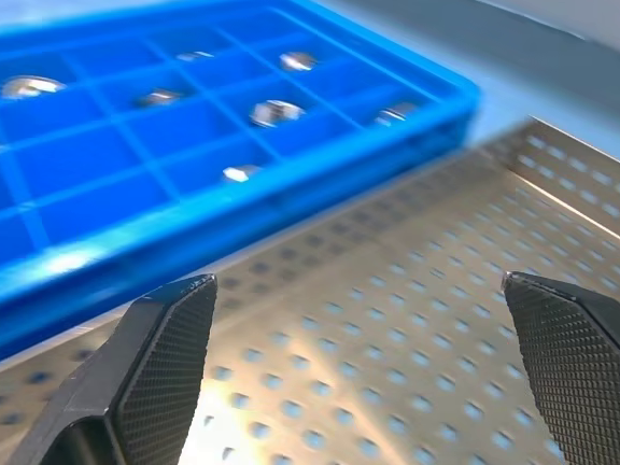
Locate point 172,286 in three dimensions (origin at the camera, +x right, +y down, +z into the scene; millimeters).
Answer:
(-28, 11, 87)

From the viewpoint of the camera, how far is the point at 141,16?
1.090 feet

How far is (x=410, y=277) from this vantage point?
241mm

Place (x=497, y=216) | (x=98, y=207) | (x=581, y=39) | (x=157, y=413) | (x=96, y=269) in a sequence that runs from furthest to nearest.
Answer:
(x=581, y=39) > (x=497, y=216) > (x=98, y=207) > (x=96, y=269) > (x=157, y=413)

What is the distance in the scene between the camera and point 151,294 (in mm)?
82

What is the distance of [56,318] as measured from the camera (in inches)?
6.42

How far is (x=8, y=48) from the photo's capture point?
0.958ft

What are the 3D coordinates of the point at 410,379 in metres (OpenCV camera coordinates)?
(0.047, 0.069, 0.197)

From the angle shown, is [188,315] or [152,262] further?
[152,262]

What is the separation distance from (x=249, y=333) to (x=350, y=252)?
2.90 inches

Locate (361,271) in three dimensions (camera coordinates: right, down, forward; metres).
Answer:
(0.029, 0.022, 0.240)

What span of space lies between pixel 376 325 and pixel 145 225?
121 mm

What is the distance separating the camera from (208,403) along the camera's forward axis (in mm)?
182

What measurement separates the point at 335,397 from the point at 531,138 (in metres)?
0.226

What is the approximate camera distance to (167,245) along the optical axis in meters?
0.181

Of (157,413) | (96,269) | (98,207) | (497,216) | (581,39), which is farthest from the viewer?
(581,39)

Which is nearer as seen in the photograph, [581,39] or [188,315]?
[188,315]

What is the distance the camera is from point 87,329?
15.5cm

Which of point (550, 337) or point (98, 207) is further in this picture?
point (98, 207)

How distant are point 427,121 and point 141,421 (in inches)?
8.88

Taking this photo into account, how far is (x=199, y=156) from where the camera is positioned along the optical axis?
0.240 m

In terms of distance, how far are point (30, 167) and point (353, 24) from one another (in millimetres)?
252

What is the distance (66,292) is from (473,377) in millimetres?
182
